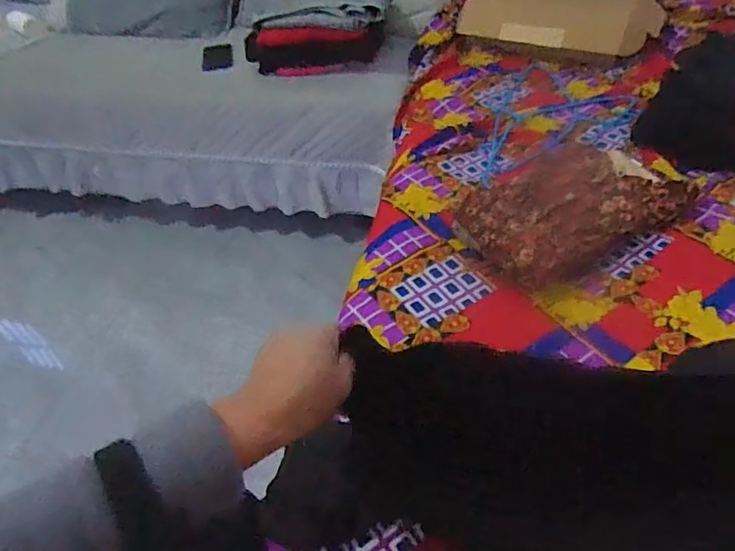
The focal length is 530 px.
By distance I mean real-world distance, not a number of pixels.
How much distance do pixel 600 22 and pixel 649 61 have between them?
14.1 cm

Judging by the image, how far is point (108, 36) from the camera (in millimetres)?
1389

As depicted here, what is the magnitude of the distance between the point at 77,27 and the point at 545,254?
138.9 cm

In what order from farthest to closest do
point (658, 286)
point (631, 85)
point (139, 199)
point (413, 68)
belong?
point (139, 199) → point (413, 68) → point (631, 85) → point (658, 286)

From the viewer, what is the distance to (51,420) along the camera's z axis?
113.0cm

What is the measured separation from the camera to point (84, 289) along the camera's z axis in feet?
4.903

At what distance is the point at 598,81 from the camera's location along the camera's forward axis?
1.128m

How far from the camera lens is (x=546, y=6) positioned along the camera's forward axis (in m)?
1.235

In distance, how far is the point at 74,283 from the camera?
1513 millimetres

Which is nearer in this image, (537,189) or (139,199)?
(537,189)

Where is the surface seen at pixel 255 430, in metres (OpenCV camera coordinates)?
(-0.067, 0.092, 0.319)

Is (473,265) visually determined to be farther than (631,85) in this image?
No

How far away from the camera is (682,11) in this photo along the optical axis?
1306 mm

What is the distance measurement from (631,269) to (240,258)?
3.240ft

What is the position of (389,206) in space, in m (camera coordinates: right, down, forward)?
(0.036, -0.114, 0.884)

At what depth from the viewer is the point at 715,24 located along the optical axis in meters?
1.302

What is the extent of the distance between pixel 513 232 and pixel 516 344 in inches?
6.03

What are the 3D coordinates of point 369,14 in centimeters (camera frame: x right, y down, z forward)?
(0.4, -56.3, 115.1)

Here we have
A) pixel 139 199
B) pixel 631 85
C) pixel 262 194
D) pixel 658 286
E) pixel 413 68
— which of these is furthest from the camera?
pixel 139 199

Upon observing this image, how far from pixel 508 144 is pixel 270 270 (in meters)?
0.698

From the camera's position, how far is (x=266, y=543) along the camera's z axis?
1.692 feet

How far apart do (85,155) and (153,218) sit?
258 millimetres

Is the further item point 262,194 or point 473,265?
point 262,194
